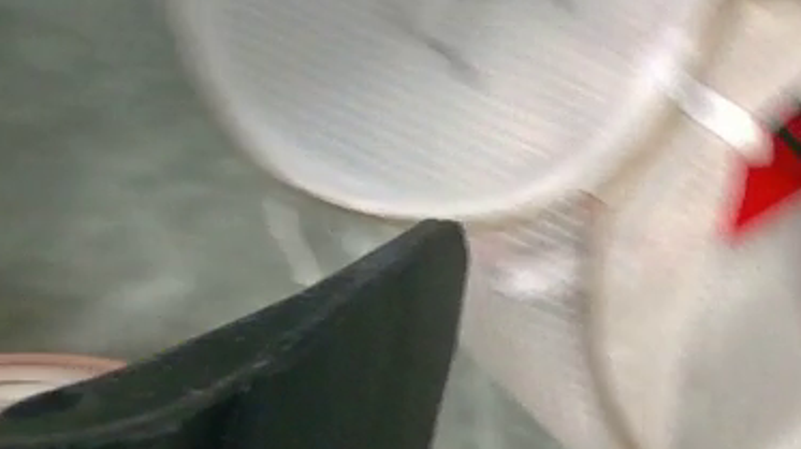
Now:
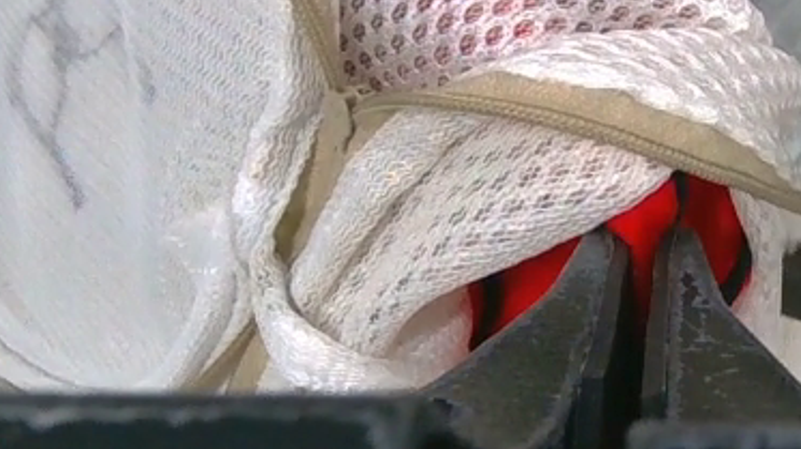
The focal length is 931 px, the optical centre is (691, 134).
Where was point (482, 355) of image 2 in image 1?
on the gripper
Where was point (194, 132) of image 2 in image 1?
[719, 77]
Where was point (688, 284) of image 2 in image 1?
on the gripper
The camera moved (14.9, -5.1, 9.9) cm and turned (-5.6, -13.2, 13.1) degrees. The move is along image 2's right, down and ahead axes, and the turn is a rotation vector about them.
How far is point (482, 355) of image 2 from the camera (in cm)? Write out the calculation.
In image 1: it moves with the camera, so can't triangulate
Estimated depth ≈ 9.1 cm
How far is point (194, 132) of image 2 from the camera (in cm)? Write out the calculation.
In image 1: (719, 77)
Lens distortion: small
Corrected for the turn = (719, 77) rotated by (5.6, 13.2, -13.1) degrees = (914, -49)
Parallax in x = 914 − 194 = 720 px
Pixels from centre = 914 − 691 = 223 px
Depth = (focal length × move right − pixels from centre × move ahead) ÷ parallax = (931 × 14.9 − 223 × 9.9) ÷ 720 = (13871.9 − 2207.7) ÷ 720 = 11664.2 ÷ 720 = 16.2 cm
